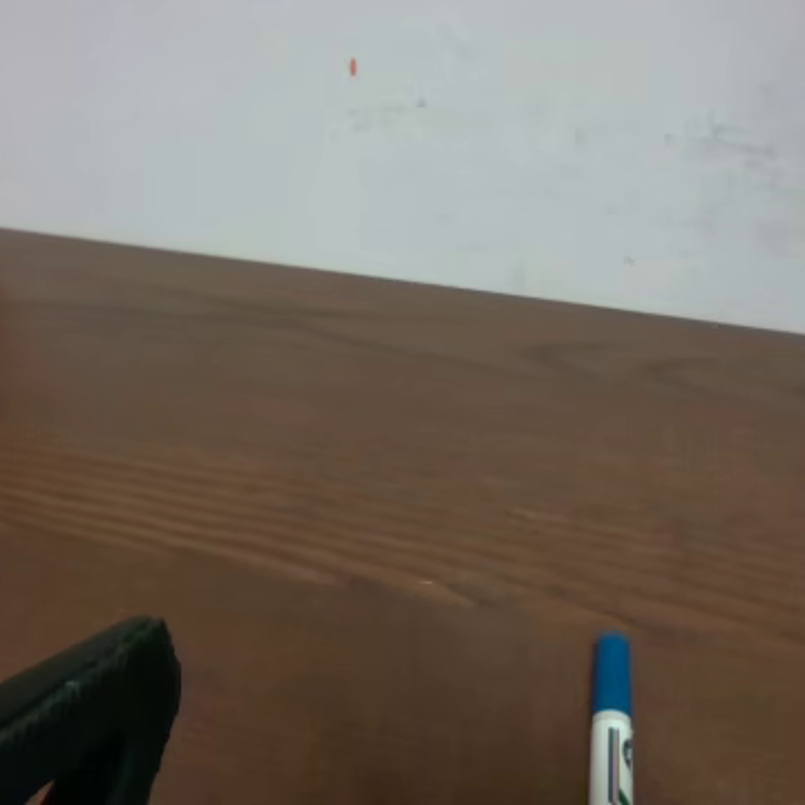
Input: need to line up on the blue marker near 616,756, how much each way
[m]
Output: right by 0.038 m, then down by 0.146 m
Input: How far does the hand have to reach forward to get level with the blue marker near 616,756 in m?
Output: 0.099 m
